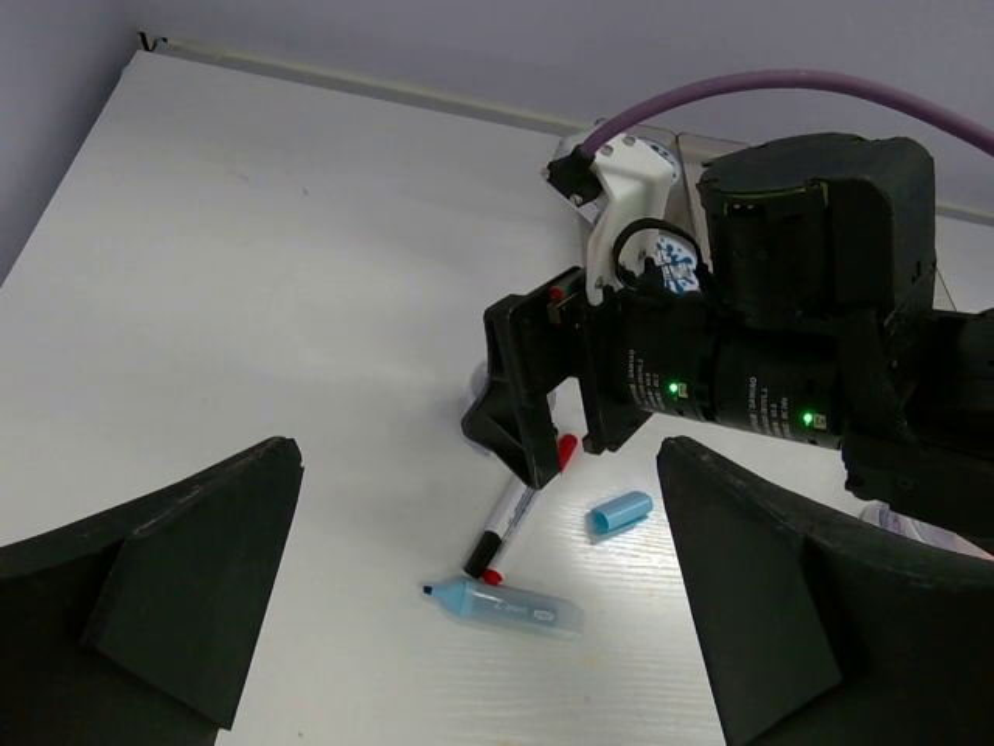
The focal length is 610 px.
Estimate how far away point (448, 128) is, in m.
0.585
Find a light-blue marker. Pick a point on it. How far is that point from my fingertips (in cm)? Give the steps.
Where the fingertips would meet: at (477, 448), depth: about 14.9 cm
Light-blue marker: at (468, 599), depth: about 37.1 cm
Forward = object depth - fingertip depth = 37.1 - 14.9 = 22.2 cm
Right of the fingertips: about -1.5 cm
Down from the fingertips: about 11.6 cm
Distance = sqrt(forward^2 + right^2 + down^2) = sqrt(22.2^2 + (-1.5)^2 + 11.6^2) = 25.1 cm
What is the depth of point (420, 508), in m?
0.403
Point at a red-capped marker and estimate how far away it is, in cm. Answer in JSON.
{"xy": [491, 575], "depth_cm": 38.4}
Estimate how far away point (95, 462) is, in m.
0.377
